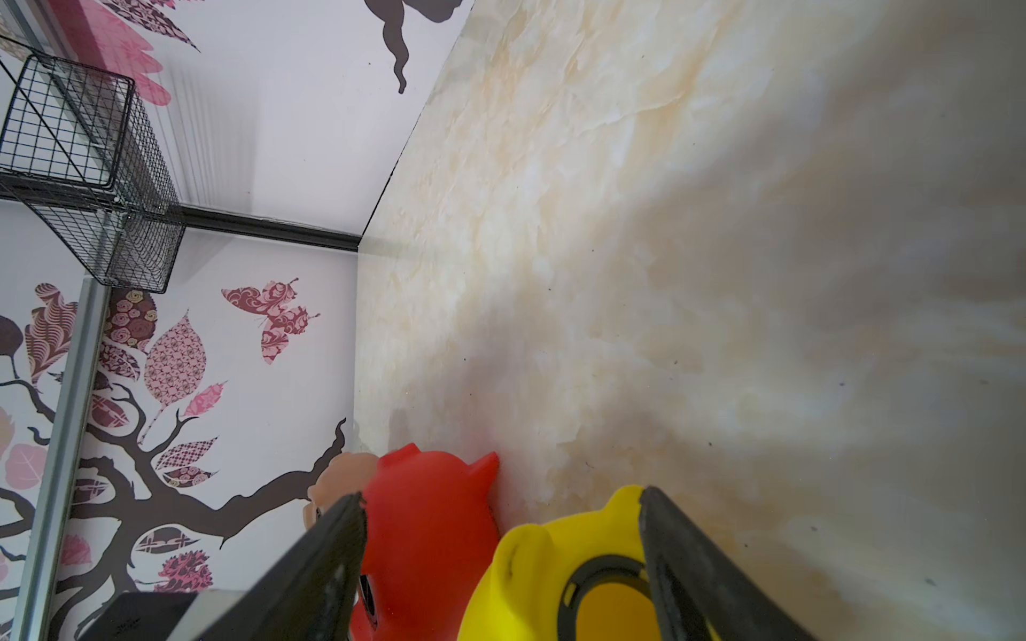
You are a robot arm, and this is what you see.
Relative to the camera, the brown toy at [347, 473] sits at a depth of 17.2 inches.
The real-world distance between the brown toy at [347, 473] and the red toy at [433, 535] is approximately 10.4 inches.
